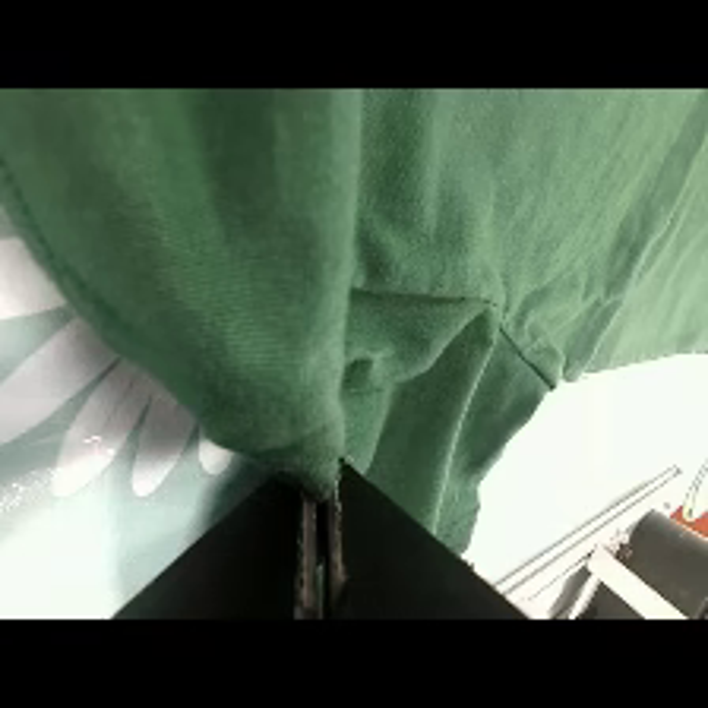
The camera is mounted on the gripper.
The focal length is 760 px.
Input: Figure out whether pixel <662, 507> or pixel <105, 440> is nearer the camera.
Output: Pixel <105, 440>
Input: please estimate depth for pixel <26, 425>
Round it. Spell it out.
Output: Thirteen centimetres
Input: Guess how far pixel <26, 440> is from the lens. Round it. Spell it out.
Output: Fourteen centimetres
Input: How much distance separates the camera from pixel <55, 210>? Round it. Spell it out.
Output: Twelve centimetres
